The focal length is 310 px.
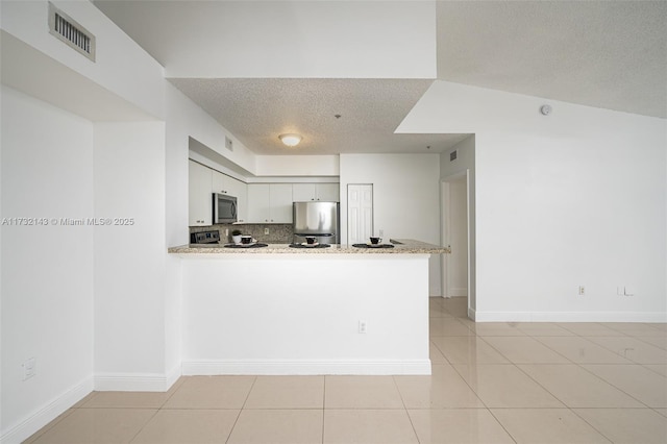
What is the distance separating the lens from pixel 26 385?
1.87m

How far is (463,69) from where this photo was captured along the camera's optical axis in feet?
11.3

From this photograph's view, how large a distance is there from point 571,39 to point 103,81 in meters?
3.56

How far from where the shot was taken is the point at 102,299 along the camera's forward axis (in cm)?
236

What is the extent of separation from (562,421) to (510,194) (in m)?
2.66

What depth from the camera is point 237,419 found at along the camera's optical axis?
2012 millimetres

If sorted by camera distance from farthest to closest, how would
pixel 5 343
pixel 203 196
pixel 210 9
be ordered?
pixel 203 196, pixel 210 9, pixel 5 343

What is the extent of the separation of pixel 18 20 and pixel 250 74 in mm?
1260

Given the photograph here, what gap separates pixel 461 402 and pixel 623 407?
1.10 m

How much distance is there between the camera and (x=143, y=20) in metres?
2.29

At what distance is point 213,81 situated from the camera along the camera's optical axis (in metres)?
2.40

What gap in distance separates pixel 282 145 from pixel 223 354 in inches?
115

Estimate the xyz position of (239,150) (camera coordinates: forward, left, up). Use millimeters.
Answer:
(4254, 1291, 977)

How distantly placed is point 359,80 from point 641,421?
9.70 ft

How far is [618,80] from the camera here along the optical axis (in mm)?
3219

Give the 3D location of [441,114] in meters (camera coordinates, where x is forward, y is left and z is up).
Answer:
(3.95, -1.37, 1.37)

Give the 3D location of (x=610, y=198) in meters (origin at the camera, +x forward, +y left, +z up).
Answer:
(3.90, -3.47, 0.29)

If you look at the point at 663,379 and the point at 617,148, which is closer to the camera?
the point at 663,379

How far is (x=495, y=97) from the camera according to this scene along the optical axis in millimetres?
3943

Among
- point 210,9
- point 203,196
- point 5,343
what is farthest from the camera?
point 203,196

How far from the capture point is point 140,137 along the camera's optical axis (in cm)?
233

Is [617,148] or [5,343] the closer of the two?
[5,343]

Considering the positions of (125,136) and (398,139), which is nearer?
(125,136)
